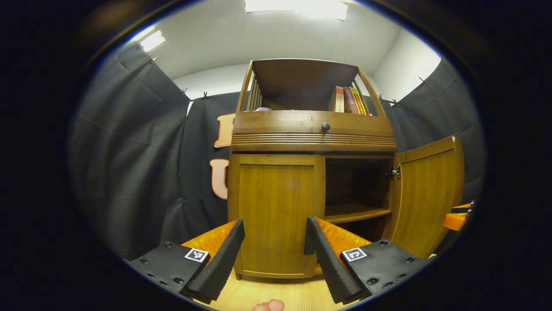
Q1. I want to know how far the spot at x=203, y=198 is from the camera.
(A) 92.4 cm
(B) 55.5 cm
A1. (A) 92.4 cm

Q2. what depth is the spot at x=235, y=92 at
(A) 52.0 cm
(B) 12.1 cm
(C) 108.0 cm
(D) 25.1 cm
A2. (C) 108.0 cm

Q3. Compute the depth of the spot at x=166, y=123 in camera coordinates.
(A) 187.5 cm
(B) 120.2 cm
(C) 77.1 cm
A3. (C) 77.1 cm

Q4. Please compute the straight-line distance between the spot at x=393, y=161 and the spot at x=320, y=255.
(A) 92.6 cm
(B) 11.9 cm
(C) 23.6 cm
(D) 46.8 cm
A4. (D) 46.8 cm

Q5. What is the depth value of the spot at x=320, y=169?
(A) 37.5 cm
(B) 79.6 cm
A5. (A) 37.5 cm

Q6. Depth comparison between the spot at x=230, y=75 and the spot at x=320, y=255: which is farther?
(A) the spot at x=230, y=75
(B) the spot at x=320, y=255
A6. (A) the spot at x=230, y=75

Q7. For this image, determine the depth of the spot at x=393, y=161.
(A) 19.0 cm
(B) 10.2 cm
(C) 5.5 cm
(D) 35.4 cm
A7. (D) 35.4 cm

